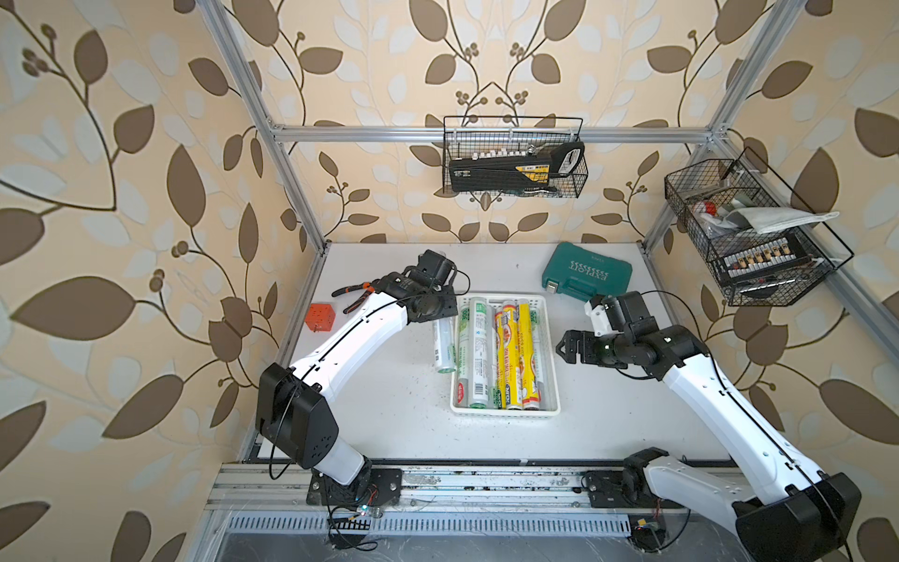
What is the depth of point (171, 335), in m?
0.66
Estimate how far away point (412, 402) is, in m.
0.89
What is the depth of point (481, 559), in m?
0.68
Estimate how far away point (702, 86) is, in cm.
84.9
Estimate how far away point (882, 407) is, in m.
0.57
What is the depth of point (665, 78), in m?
0.83
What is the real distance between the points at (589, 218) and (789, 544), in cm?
94.8
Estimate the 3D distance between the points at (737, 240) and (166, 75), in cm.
115.5
